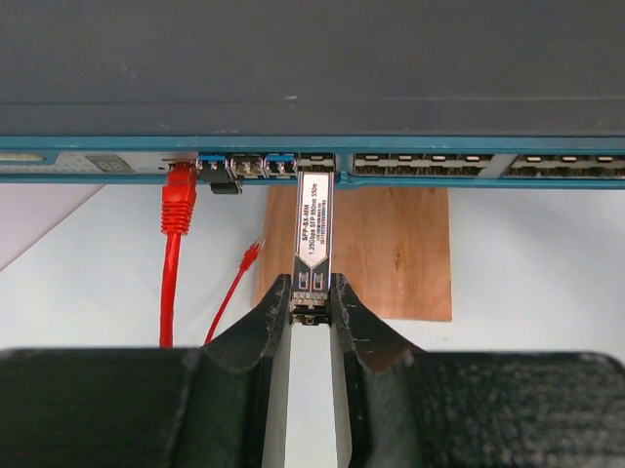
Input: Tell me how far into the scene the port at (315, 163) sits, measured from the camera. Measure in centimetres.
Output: The port at (315, 163) sits about 16.3 cm away.
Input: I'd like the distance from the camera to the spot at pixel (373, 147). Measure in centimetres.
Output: 15.0 cm, roughly.
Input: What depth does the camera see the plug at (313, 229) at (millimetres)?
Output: Approximately 139 mm.
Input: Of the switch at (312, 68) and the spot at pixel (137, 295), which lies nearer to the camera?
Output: The switch at (312, 68) is nearer.
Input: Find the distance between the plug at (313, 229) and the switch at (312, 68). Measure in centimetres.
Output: 7.2 cm or so.
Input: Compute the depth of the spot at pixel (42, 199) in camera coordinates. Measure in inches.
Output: Maybe 18.3 in.
